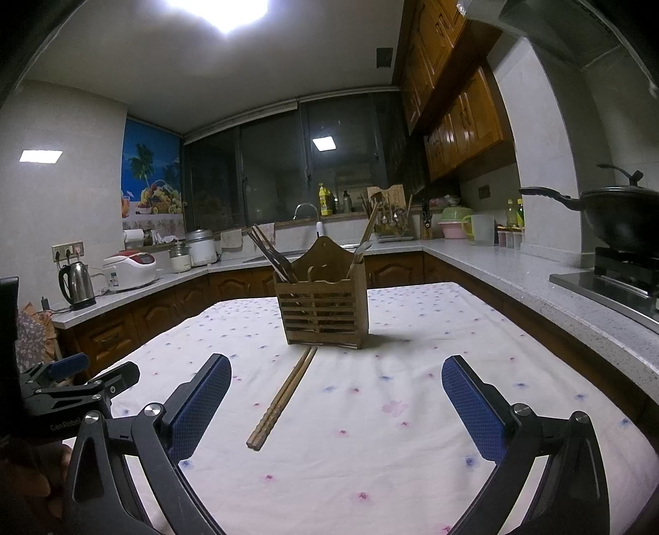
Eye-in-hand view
depth from camera for the spot at (124, 204)
A) 217 centimeters B) 140 centimeters C) 58 centimeters D) 90 centimeters

B)

The spot at (370, 169) — depth?
A) 425 centimeters B) 911 centimeters C) 93 centimeters D) 199 centimeters

D)

Tell me if the spot at (261, 346) is beyond 82 centimeters from the camera.
A) No B) Yes

A)

How far is it from the spot at (309, 126) over to the spot at (442, 256)?
A) 21 centimeters B) 87 centimeters C) 42 centimeters D) 179 centimeters

D)

Would you say the spot at (309, 126) or the spot at (356, 501) is farther from the camera?
A) the spot at (356, 501) B) the spot at (309, 126)

B)

How far away does the spot at (150, 199) sit from the point where this was shot?
A) 317 centimeters B) 172 centimeters

B)

